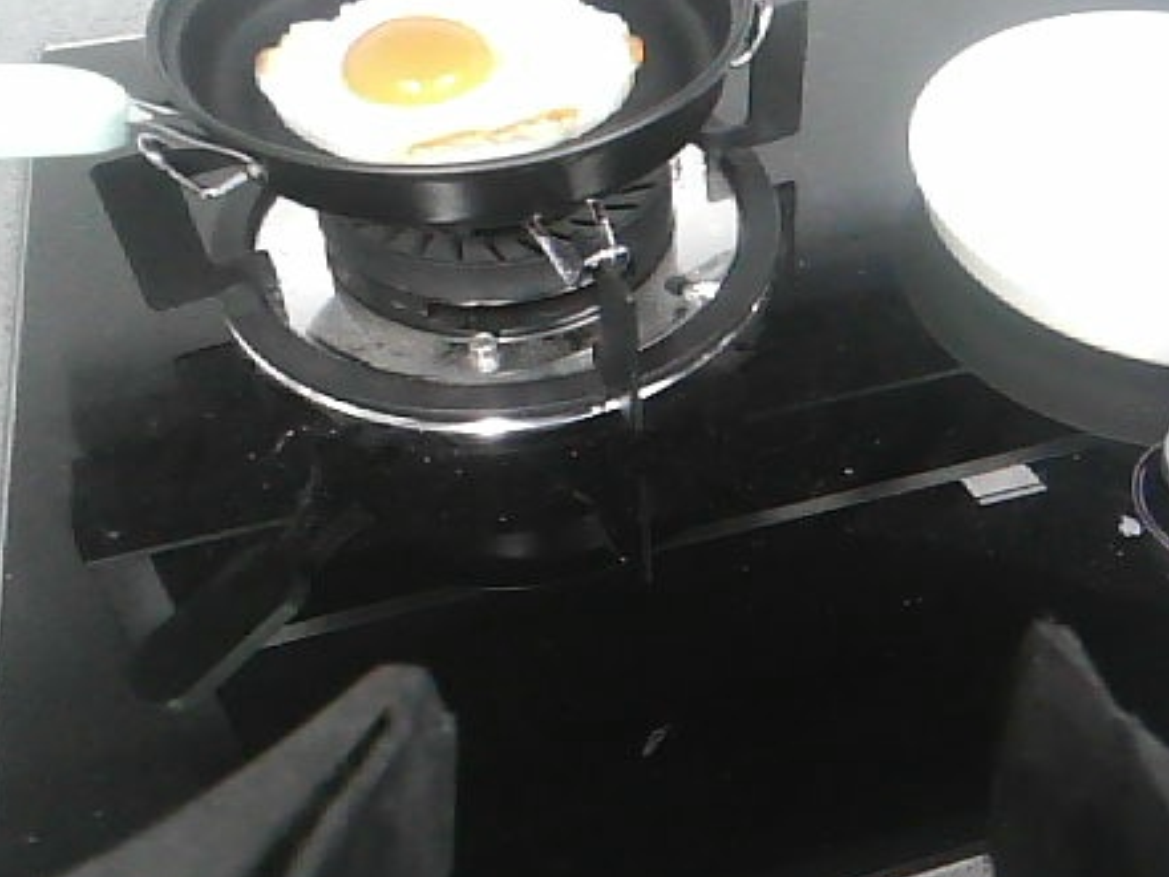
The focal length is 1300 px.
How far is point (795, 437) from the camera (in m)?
0.370
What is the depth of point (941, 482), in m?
0.359
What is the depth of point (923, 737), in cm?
30.5
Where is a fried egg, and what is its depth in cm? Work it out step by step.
Position in the image: (437, 70)
Edges: (259, 81), (640, 55)
Size in the image = sqrt((640 - 259)^2 + (81 - 55)^2) = 382 px
Actual size ≈ 10.6 cm
Distance = focal length * actual size / size in the image = 1300 * 10.6 / 382 = 36.1 cm
